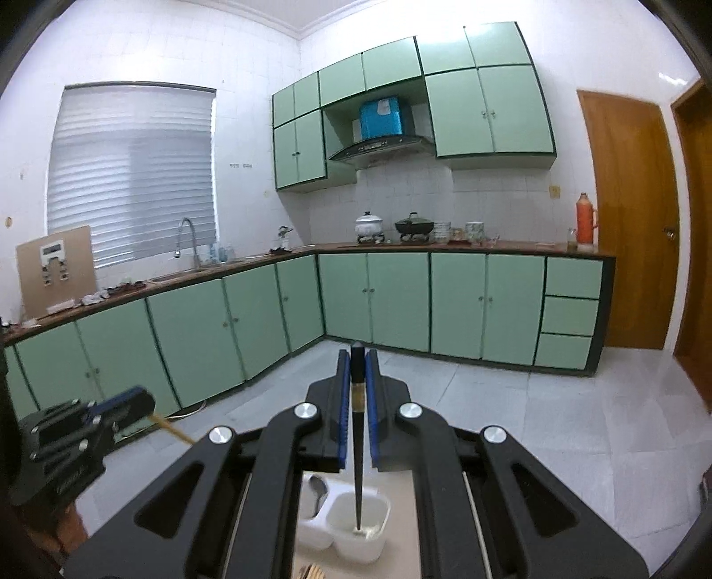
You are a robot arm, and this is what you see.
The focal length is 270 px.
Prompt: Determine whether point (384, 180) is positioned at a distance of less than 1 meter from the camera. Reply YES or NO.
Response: NO

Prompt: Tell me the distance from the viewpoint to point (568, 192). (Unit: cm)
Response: Close to 145.3 centimeters.

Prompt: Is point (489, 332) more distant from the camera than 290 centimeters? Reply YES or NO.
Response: NO

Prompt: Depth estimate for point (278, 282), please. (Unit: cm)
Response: 188.5 centimeters from the camera.

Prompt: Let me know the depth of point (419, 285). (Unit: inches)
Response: About 69.4 inches.

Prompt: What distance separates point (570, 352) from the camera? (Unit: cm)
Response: Approximately 126.6 centimeters.

